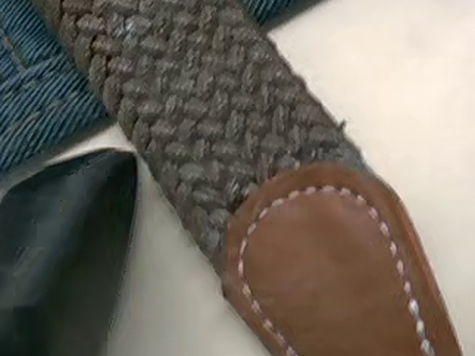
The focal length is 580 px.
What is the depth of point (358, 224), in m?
0.085
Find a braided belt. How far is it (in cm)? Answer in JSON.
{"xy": [311, 243], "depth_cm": 8.5}
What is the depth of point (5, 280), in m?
0.060
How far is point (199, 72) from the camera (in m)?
0.097
